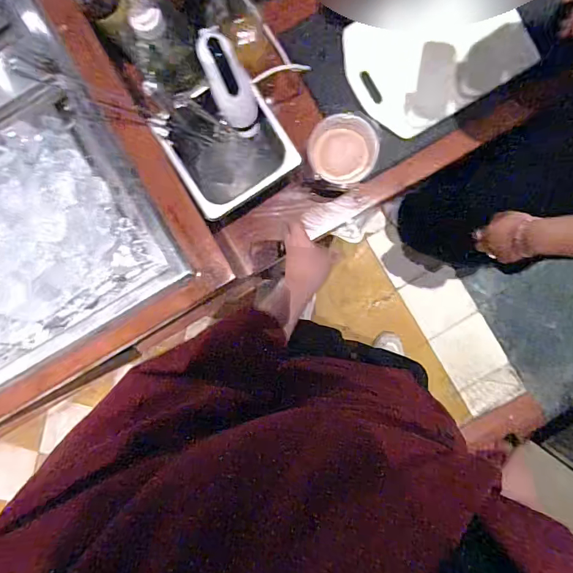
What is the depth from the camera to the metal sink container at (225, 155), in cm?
65.2
